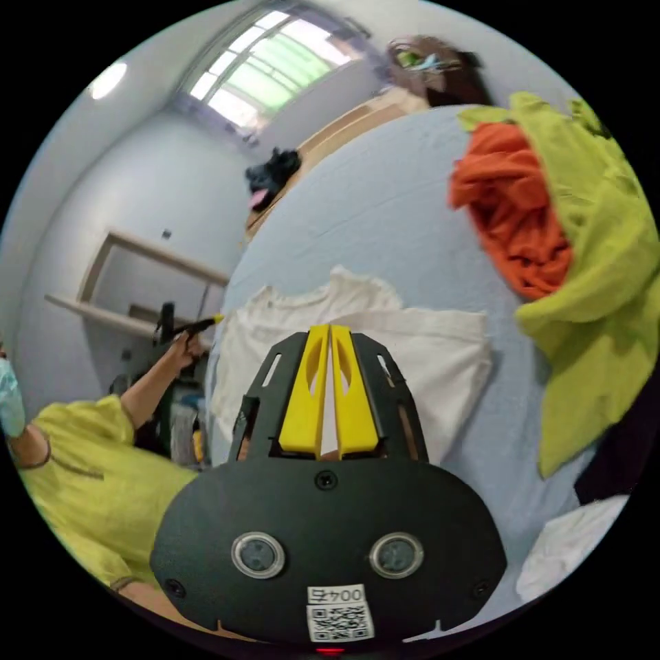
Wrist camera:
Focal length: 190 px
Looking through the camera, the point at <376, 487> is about 43 mm away.
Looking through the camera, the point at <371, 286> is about 248 mm away.
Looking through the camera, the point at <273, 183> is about 1339 mm away.
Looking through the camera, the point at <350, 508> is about 39 mm away.
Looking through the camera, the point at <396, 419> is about 66 mm away.
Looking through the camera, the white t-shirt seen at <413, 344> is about 183 mm away.
